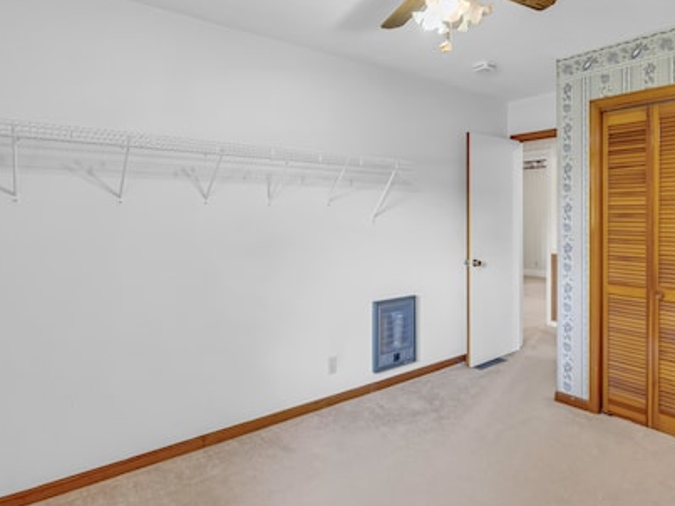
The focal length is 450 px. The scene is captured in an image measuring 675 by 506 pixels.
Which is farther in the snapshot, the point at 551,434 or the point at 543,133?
the point at 543,133

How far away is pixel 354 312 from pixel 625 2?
2.48 m

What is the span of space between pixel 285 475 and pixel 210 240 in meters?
1.32

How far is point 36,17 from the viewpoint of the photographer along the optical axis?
2.20 metres

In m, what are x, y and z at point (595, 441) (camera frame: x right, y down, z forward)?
(1.52, 1.10, 2.60)

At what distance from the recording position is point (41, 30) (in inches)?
87.1

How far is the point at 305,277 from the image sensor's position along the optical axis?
10.0 ft

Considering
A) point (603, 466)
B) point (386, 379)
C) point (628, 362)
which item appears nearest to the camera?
point (603, 466)

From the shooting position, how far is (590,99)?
279cm

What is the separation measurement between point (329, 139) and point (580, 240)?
1.85 metres

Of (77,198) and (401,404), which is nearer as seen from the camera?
(77,198)

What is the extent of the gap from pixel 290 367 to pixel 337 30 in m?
2.11

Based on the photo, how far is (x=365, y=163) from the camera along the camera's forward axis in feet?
10.7

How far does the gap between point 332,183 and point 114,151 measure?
1307 mm

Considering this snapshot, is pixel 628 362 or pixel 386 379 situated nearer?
pixel 628 362

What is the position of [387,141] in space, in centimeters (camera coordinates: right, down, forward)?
(39, -86, 338)

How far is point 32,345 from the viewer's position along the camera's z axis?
2.31m

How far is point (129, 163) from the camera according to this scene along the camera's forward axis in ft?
8.09

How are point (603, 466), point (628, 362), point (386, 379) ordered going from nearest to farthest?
point (603, 466) < point (628, 362) < point (386, 379)

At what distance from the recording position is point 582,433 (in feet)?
8.89

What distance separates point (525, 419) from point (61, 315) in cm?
270

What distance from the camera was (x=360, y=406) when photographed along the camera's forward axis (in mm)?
3217

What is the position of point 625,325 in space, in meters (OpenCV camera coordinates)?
(1.86, 0.47, 2.77)
